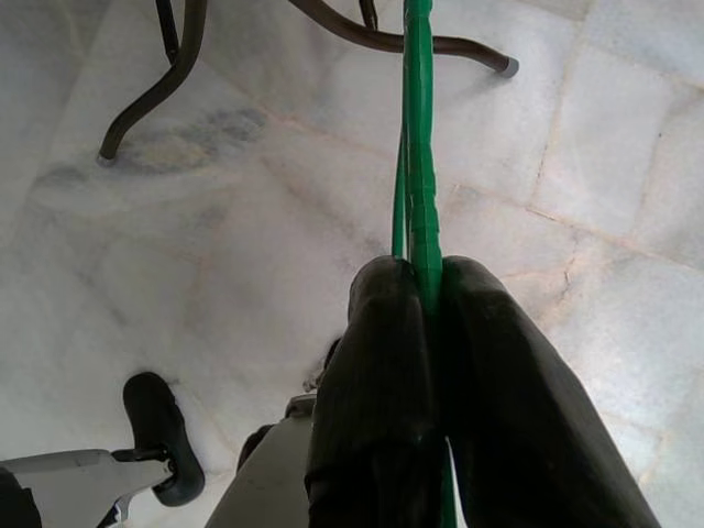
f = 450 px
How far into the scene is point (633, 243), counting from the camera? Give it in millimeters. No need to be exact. Maybe 601 millimetres.
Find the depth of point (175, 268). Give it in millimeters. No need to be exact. About 637 millimetres from the camera.
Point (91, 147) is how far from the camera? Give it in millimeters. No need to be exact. I'd estimate 662 millimetres.
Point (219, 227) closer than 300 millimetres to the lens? no
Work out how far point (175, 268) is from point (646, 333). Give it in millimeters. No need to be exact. 657 millimetres
